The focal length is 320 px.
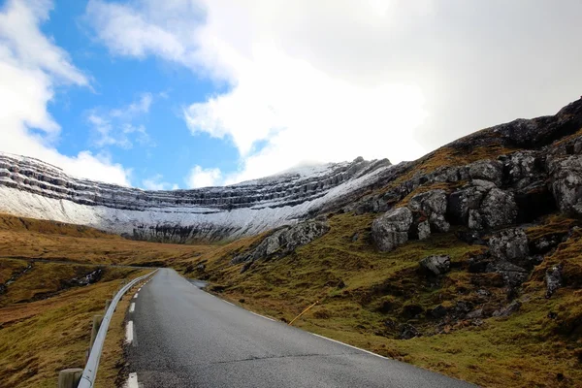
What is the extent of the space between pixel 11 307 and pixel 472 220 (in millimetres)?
83671

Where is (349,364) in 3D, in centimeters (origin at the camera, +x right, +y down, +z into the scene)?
(174, 506, 966)

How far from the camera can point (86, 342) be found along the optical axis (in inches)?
504

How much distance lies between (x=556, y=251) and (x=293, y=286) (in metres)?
22.5

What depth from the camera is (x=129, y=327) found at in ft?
45.9

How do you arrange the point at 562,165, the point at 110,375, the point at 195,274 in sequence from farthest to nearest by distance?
the point at 195,274
the point at 562,165
the point at 110,375

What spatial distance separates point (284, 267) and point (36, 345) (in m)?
29.0

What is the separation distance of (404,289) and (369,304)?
329 cm

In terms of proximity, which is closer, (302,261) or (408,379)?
(408,379)

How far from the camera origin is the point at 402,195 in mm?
54281

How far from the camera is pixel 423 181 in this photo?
53.0 m

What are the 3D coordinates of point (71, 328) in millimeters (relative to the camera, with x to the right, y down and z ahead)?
(-11382, 6960, 16828)

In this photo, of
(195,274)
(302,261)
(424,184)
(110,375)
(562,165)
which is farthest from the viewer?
(195,274)

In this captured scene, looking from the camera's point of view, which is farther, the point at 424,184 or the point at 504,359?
the point at 424,184

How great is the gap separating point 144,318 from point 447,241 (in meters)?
29.8

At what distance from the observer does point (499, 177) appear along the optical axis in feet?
132

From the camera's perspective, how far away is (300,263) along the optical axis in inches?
1641

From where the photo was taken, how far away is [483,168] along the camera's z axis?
139 ft

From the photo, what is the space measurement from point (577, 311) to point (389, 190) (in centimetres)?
4538

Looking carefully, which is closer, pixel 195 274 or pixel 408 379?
pixel 408 379

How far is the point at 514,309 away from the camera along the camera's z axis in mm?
16750

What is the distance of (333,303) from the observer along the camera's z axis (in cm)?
2602

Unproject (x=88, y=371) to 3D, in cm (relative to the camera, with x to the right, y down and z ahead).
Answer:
(-353, 309, 567)
